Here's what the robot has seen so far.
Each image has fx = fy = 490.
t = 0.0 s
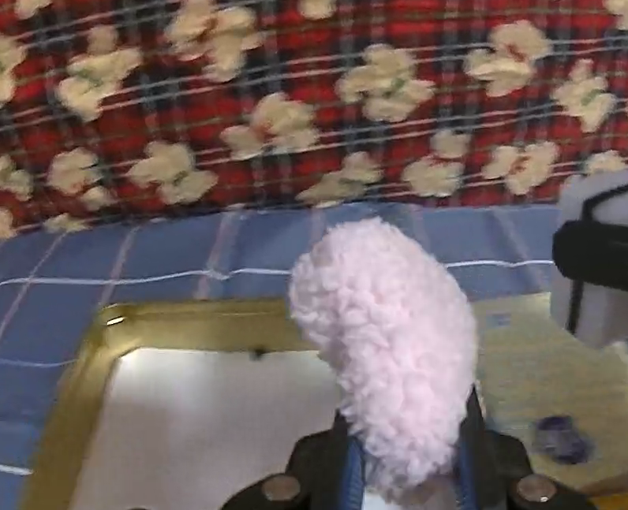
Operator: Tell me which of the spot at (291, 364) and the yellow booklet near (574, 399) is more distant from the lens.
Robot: The spot at (291, 364).
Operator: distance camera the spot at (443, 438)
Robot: 9cm.
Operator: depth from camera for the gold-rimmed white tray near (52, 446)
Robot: 20cm.
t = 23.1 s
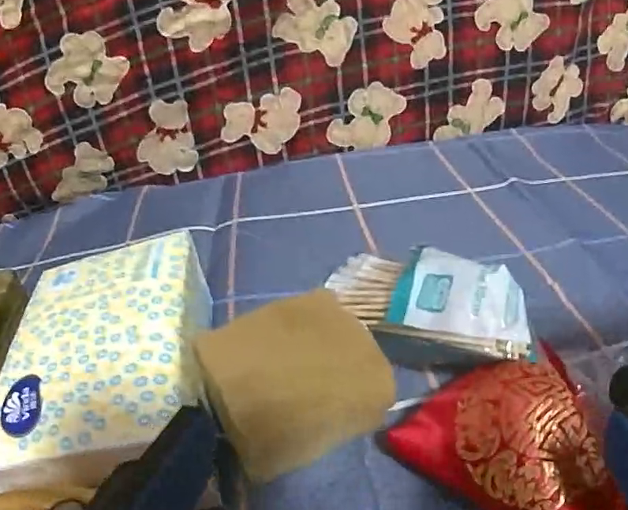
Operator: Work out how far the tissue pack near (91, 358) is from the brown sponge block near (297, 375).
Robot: 8cm.
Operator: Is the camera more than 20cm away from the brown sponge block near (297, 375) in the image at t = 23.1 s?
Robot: Nope.
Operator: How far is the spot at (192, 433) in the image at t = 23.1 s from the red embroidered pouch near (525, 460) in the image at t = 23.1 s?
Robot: 10cm.
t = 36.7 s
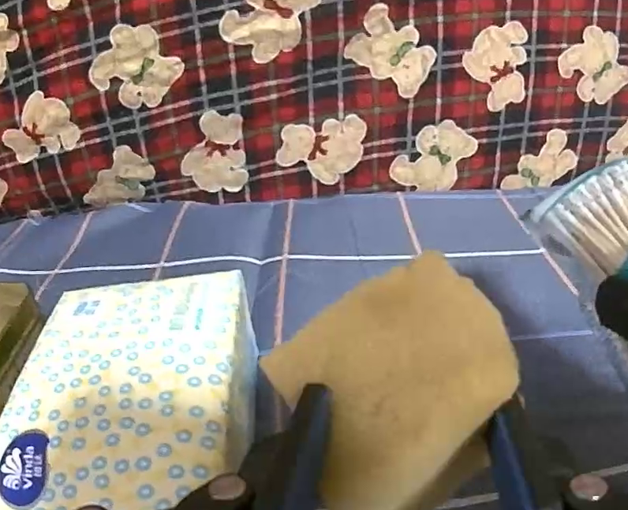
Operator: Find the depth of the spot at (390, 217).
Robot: 36cm.
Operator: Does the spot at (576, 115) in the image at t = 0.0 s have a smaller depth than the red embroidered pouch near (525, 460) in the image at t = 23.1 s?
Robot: Nope.
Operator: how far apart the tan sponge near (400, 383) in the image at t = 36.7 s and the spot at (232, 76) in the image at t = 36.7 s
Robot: 31cm.
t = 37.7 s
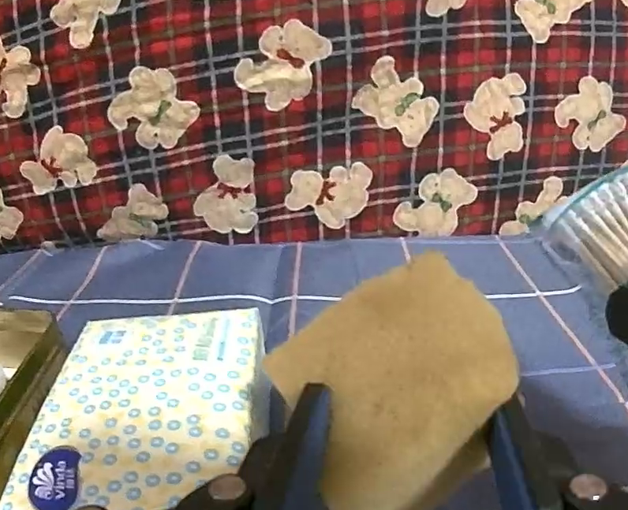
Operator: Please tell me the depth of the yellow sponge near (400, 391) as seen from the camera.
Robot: 10cm.
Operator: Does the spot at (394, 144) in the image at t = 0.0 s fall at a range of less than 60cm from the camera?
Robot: Yep.
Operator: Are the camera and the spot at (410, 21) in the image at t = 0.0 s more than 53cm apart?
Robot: Nope.
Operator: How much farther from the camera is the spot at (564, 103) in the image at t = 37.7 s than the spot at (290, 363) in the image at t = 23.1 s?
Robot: 21cm.
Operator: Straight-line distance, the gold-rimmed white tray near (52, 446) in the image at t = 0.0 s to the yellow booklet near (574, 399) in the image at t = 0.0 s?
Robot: 26cm.
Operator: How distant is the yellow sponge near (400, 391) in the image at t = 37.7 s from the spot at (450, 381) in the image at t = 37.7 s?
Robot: 1cm.
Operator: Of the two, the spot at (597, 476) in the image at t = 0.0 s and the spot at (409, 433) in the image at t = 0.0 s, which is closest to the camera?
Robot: The spot at (409, 433) in the image at t = 0.0 s.
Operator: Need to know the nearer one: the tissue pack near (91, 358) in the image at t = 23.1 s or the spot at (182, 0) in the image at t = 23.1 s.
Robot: The tissue pack near (91, 358) in the image at t = 23.1 s.
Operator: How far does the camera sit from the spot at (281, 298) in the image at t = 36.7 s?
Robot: 28cm.
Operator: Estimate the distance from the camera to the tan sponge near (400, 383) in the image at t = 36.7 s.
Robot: 11cm.
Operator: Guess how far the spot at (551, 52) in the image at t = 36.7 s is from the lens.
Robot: 35cm.
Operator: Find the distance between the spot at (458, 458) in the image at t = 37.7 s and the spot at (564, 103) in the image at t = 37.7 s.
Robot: 39cm.
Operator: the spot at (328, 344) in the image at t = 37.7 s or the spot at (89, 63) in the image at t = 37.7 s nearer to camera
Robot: The spot at (328, 344) in the image at t = 37.7 s.
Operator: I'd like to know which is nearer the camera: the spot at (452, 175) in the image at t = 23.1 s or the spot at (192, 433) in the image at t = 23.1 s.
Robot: The spot at (192, 433) in the image at t = 23.1 s.
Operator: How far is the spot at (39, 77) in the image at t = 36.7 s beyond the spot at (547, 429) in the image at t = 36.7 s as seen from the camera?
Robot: 15cm.
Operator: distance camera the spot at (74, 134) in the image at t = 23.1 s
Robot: 39cm.
